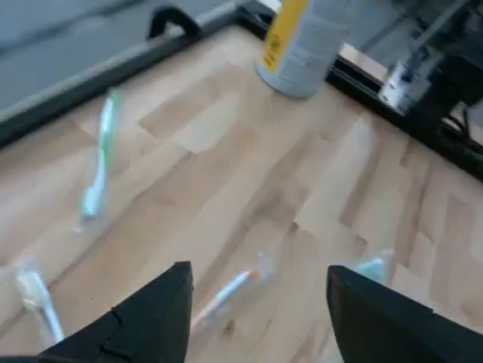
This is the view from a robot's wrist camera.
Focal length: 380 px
1. Give the along-axis distance from the fingertip plane to the toothbrush seen at [107, 120]. I need it in millimeters.
331 millimeters
2. Give the two-axis move, ignoring depth, that centers the gripper on the toothbrush seen at [107, 120]. I need it in millimeters.
142 millimeters left, 10 millimeters up
